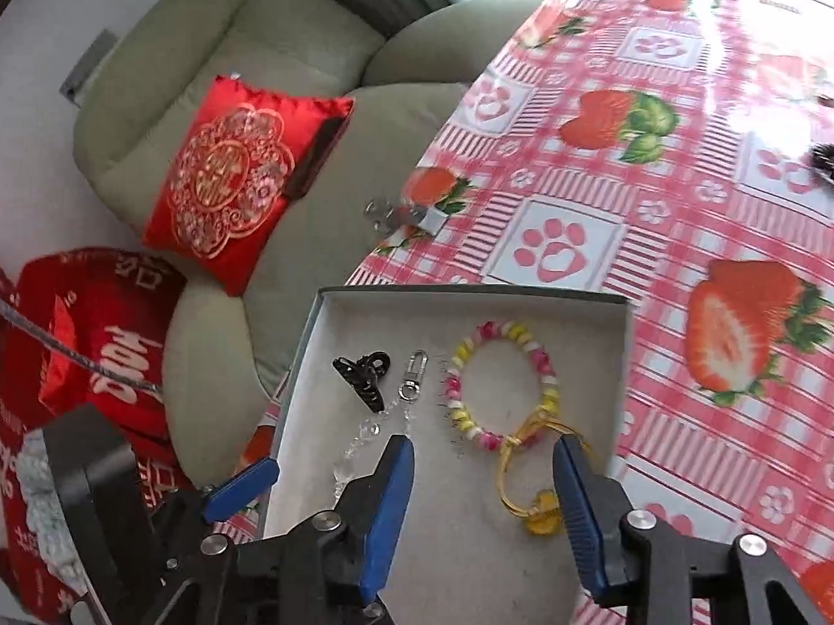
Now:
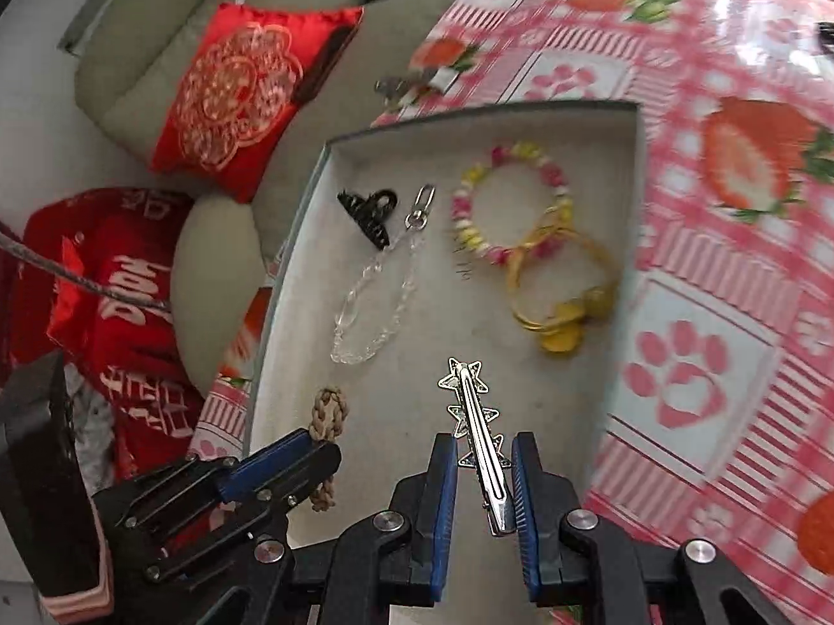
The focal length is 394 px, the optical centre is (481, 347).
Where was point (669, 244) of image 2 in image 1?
[647, 431]
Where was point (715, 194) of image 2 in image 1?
[695, 377]
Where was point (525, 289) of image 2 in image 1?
[513, 475]
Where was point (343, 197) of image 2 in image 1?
[338, 363]
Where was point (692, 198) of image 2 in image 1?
[672, 382]
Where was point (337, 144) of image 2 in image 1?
[329, 292]
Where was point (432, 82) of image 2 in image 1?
[421, 224]
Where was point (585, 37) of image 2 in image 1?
[577, 183]
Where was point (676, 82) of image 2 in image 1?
[666, 243]
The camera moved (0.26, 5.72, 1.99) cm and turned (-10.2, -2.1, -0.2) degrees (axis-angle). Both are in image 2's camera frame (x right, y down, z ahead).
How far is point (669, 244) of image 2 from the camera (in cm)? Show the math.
Same point in image 1: (647, 431)
Lens distortion: too large to triangulate
Depth by eye ≈ 16.1 cm
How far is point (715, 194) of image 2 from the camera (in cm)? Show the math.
Same point in image 1: (695, 377)
Lens distortion: too large to triangulate
Depth by eye ≈ 15.2 cm
